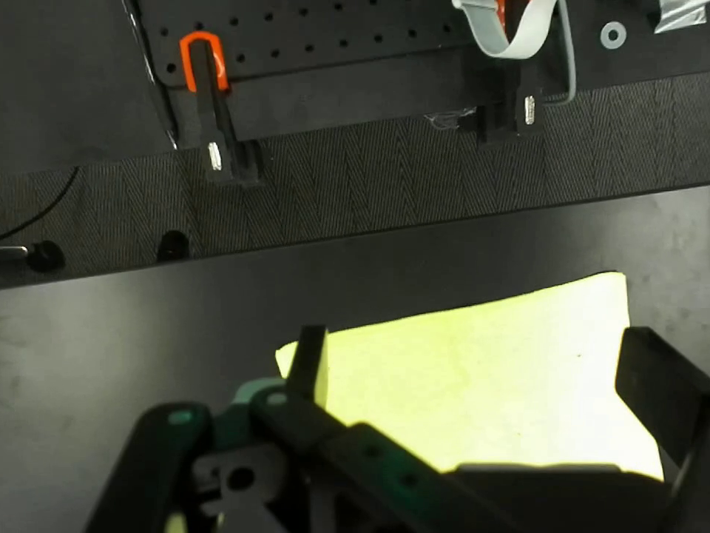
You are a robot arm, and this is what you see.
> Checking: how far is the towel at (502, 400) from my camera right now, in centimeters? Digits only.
57.1
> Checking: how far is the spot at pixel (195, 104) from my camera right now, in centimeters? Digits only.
42.4
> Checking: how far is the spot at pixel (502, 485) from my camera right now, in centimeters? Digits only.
9.1
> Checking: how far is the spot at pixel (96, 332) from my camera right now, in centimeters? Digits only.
56.8
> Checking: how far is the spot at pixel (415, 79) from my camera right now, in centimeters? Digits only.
41.8
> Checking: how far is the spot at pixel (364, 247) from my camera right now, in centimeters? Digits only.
54.2
